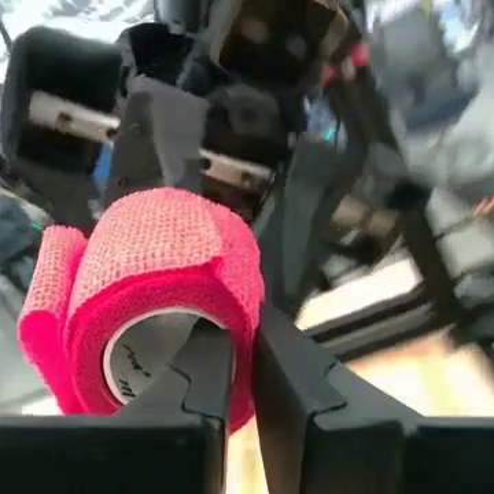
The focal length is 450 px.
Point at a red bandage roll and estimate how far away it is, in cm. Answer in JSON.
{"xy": [162, 272], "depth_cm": 9.0}
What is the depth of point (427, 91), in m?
2.868
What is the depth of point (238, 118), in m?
0.192
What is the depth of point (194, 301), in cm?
9.1
